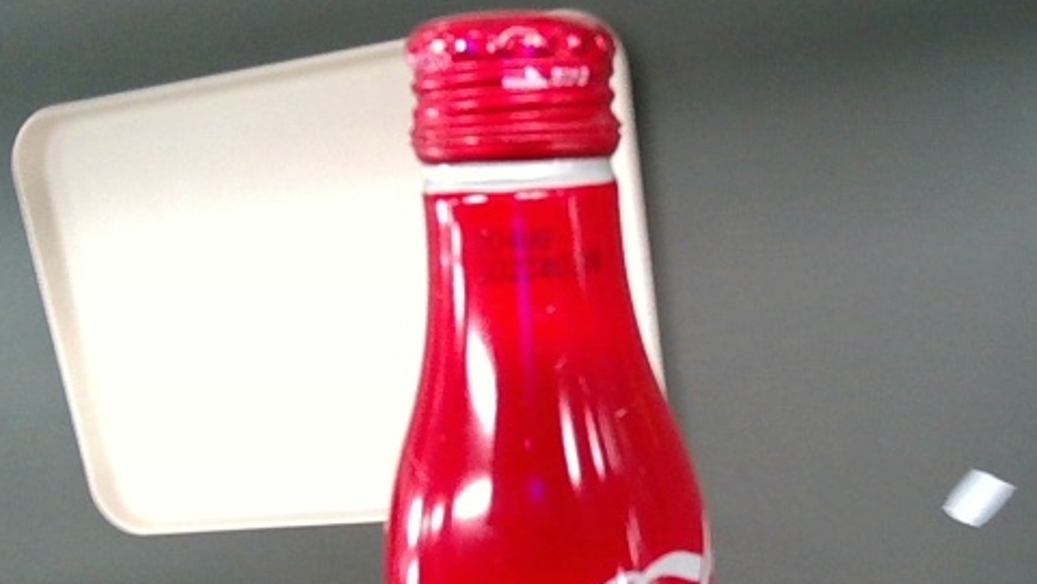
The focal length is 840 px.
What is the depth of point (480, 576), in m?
0.107
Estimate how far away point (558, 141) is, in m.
0.104
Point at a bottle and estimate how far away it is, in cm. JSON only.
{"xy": [547, 528], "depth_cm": 10.6}
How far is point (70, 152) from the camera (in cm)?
50.8
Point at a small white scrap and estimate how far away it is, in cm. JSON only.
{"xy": [975, 500], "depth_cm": 44.4}
